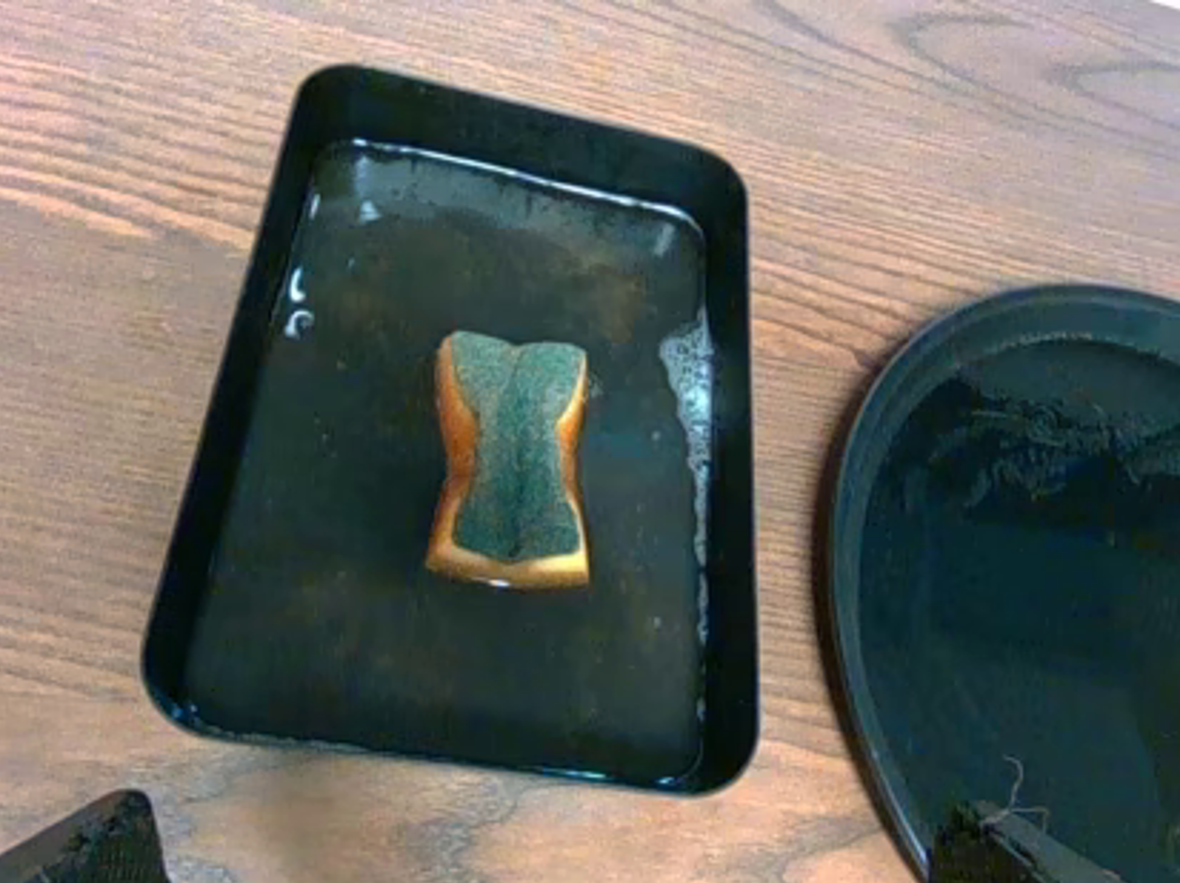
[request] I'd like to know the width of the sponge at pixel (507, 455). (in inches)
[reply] 1.8 in
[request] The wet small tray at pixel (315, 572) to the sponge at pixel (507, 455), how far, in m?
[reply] 0.077 m
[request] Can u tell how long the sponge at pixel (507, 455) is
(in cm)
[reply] 8.9 cm
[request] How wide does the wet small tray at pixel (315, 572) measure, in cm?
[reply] 19.1 cm
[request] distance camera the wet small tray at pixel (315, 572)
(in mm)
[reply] 318 mm
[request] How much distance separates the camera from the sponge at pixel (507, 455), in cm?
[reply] 32.2 cm
